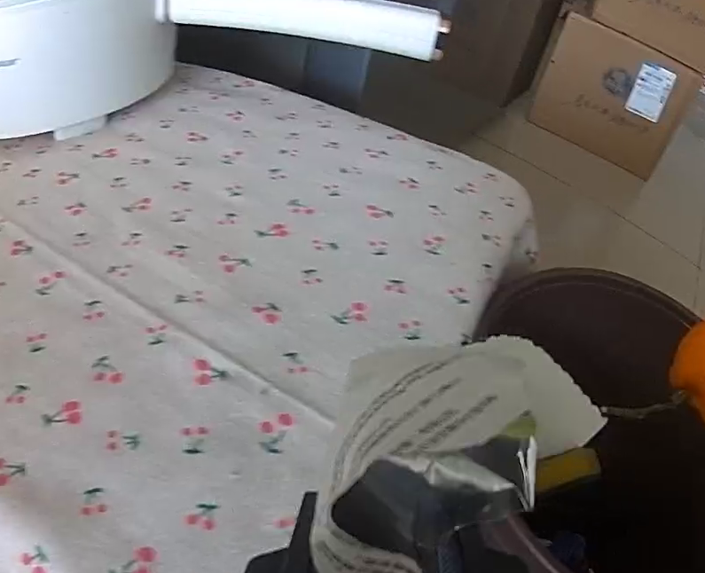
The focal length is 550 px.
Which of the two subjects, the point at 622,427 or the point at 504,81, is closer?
the point at 622,427

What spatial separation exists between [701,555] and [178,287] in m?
0.405

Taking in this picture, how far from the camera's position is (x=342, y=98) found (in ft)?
1.865

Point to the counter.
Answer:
[55, 311]

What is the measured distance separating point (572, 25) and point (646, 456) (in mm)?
959

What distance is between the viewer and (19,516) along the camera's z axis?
0.548 feet

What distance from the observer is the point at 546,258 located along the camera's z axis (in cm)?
84.6

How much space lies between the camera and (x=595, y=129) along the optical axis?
113.4 centimetres

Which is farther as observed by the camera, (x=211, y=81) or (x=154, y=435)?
(x=211, y=81)

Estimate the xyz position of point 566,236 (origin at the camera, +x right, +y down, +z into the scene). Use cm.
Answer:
(37.0, -9.6, 90.3)

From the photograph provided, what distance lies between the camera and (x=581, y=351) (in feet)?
1.377

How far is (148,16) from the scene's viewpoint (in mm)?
352

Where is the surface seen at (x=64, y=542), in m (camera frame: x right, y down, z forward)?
(-0.108, 0.089, 0.164)

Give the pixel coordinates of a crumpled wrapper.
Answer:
[410,439]

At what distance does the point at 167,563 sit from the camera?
0.166 metres

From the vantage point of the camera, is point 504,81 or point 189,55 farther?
point 504,81

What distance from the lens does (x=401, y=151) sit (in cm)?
39.8

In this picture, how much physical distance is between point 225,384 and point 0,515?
0.367ft

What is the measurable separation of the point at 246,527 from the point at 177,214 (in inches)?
7.69
